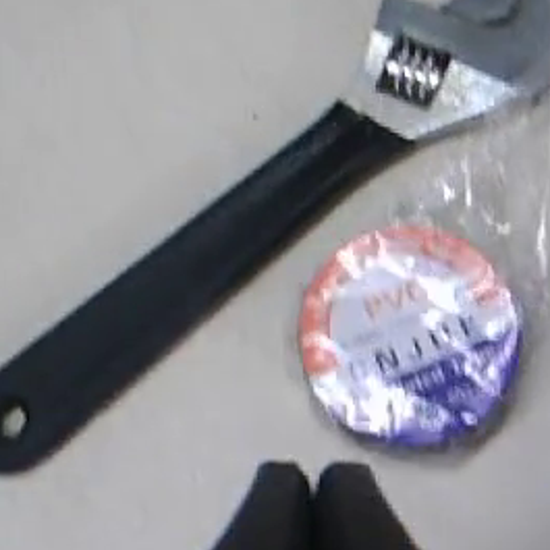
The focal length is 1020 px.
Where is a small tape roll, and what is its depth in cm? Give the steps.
Location: (407, 316)
Edges: (304, 309), (518, 362)
Size in pixels = sqrt((518 - 304)**2 + (362 - 309)**2) = 220 px
Physical size ~ 4.8 cm
Distance from the camera = focal length * physical size / size in pixels = 1020 * 4.8 / 220 = 22.3 cm
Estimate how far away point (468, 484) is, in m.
0.232
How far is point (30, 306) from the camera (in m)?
0.265
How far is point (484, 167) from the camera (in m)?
0.253
